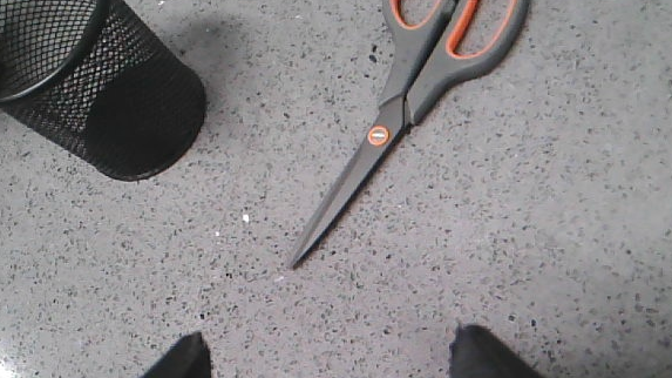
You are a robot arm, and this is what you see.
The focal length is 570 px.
Prompt: When the gripper slides sideways to push the scissor handle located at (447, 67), which side of the gripper leads, right or left, from the camera's view?
Response: right

Prompt: To keep the scissor handle in the shot while discarding one half, left or right, which half goes?
Response: left

